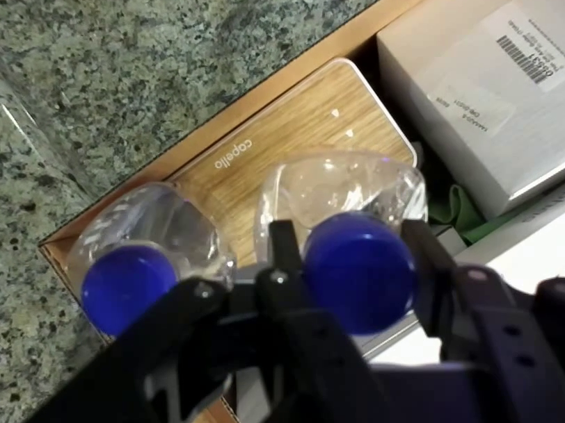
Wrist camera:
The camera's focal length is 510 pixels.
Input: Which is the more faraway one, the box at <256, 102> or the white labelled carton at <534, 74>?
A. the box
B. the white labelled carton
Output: B
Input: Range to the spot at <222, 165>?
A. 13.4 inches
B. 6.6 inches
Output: A
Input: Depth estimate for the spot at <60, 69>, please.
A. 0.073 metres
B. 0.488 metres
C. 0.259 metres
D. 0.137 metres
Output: B
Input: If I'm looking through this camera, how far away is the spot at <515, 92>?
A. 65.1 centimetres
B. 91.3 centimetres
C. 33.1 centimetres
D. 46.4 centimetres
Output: C
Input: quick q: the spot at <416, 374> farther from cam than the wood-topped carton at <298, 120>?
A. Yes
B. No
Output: B
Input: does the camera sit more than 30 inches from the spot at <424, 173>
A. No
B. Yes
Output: A
